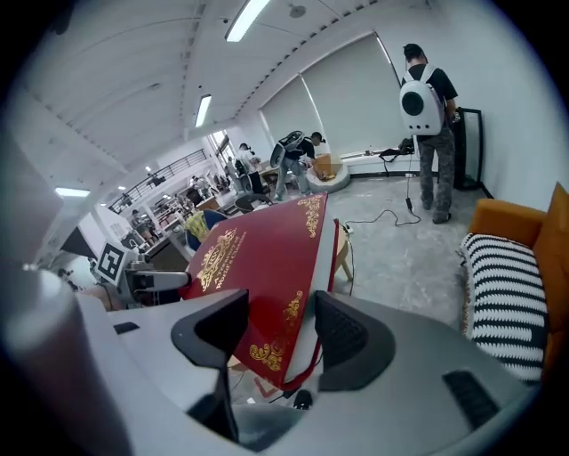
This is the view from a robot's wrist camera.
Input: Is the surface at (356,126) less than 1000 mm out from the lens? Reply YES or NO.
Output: NO
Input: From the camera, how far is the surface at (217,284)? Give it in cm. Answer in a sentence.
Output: The camera sees the surface at (217,284) at a depth of 12.7 cm.
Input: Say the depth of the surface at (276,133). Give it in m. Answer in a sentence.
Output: The depth of the surface at (276,133) is 3.117 m.
